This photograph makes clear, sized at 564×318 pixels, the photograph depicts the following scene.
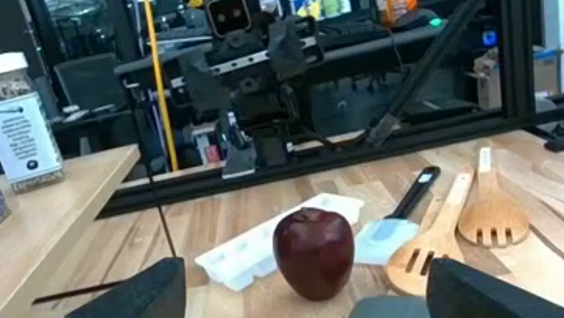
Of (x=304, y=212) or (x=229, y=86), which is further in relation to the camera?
(x=229, y=86)

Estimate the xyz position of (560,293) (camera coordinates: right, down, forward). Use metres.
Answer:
(0.213, 0.104, 0.393)

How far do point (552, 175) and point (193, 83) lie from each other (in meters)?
0.42

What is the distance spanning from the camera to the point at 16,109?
15.95 inches

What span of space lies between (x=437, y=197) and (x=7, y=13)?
330.6cm

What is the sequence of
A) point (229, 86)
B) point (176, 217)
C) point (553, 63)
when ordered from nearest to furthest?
point (229, 86) < point (176, 217) < point (553, 63)

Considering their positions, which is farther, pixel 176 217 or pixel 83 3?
pixel 83 3

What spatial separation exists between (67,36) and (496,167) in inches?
133.01

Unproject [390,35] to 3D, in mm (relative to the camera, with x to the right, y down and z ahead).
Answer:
(260, -299, 1270)

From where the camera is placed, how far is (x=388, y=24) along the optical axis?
1.35 meters

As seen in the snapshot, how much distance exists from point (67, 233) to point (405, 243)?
30.8 centimetres

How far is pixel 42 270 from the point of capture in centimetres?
27.0

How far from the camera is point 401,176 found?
0.68 metres

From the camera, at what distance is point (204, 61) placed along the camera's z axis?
0.58 metres

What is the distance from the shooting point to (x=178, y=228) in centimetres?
68.5

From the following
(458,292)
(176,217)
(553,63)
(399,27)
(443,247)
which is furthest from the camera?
(553,63)

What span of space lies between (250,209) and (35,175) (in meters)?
0.32

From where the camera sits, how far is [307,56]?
1.930ft

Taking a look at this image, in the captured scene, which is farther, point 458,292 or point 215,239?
point 215,239

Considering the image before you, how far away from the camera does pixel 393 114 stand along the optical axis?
777mm

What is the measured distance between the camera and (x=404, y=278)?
17.06 inches

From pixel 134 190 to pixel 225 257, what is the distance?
35.9 centimetres

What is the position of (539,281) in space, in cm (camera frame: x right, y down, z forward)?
(20.8, 9.9, 41.4)
